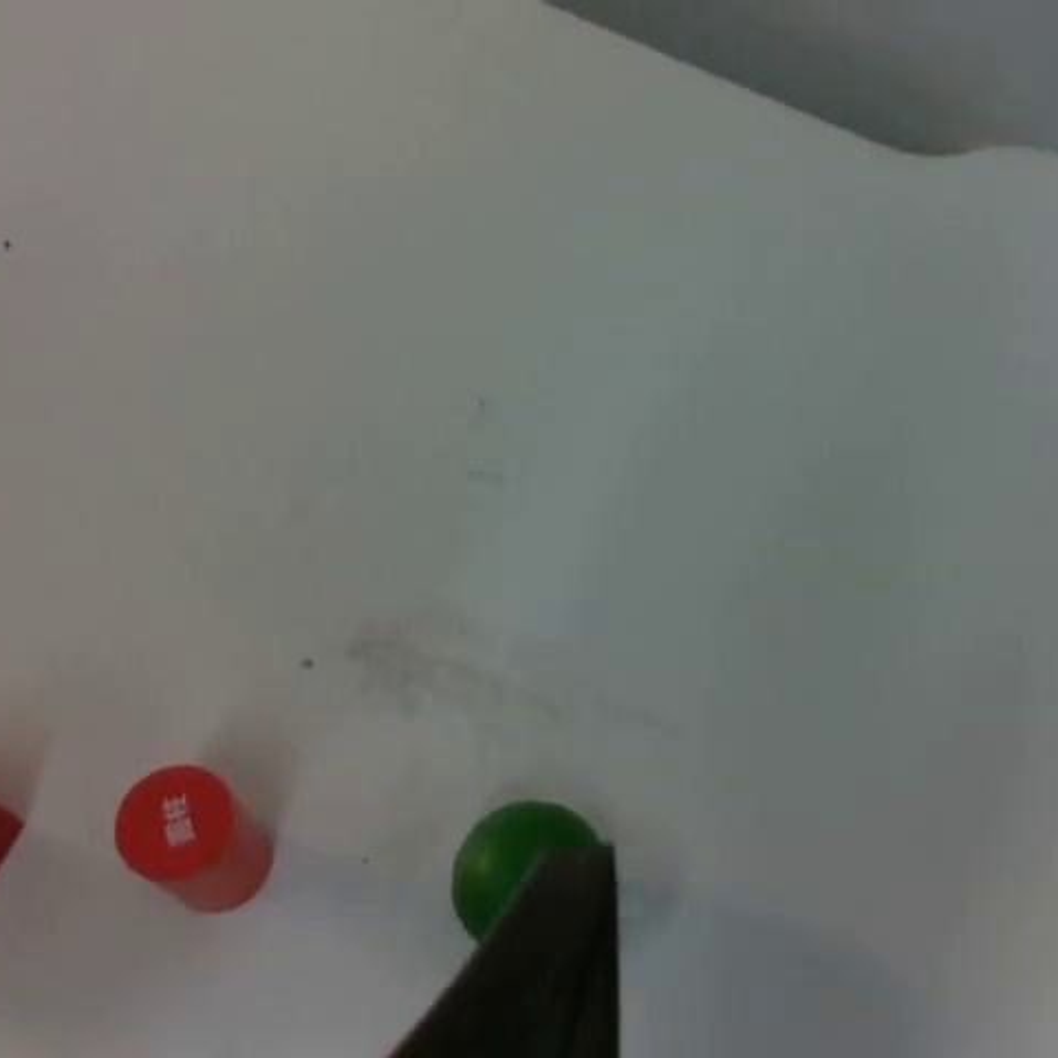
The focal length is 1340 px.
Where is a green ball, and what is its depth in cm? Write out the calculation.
Pixel: (510, 860)
Edge pixels: (452, 903), (572, 810)
Size in pixels = √((572 - 452)² + (903 - 810)²) = 152 px
True size ≈ 4.2 cm
Distance = focal length · true size / size in pixels = 1340 · 4.2 / 152 = 37.0 cm
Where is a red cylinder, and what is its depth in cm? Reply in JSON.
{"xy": [177, 829], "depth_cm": 34.2}
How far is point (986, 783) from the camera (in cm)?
43.9
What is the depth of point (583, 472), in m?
0.47
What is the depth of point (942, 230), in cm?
52.7
